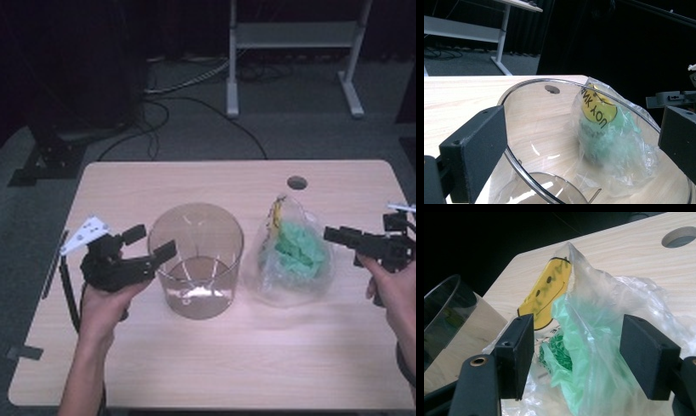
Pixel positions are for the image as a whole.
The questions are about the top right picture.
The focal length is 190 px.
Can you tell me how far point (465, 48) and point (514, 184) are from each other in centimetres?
242.5

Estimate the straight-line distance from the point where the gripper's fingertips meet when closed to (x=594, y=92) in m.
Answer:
0.11

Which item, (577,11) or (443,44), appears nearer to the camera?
(577,11)

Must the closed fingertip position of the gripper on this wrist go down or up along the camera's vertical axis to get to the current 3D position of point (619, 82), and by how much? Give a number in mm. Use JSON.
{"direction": "up", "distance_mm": 152}

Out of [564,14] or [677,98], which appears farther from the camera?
[564,14]

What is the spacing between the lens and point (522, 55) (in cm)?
267.9

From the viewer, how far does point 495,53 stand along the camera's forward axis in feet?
7.82

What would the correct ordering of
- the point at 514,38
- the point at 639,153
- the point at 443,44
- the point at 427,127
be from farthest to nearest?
1. the point at 514,38
2. the point at 443,44
3. the point at 427,127
4. the point at 639,153

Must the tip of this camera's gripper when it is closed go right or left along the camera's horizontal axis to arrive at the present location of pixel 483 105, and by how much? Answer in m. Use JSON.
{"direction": "left", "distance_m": 0.172}

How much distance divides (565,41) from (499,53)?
87.5 cm

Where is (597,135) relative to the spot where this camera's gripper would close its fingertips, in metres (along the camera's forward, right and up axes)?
(0.101, 0.030, -0.032)

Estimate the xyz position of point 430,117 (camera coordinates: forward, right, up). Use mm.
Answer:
(313, -216, -26)

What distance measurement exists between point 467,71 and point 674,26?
68.52 inches

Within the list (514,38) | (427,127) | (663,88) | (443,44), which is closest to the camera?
(427,127)

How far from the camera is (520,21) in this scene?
2.37 m

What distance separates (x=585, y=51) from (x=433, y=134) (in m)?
1.48

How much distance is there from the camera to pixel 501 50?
207.0cm

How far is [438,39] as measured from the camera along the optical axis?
6.506ft

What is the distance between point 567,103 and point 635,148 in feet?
0.30

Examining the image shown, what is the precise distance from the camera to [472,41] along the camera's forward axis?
7.167 feet

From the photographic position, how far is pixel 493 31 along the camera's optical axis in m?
1.96

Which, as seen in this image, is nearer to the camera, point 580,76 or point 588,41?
point 580,76

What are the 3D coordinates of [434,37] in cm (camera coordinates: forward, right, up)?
(194.9, -129.7, 66.6)

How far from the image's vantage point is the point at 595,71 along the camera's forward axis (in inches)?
60.92

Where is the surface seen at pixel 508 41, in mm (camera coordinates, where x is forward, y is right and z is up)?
(2435, -669, 795)

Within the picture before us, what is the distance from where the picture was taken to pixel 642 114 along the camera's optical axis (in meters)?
0.21

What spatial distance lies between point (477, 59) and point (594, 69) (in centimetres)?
132.6
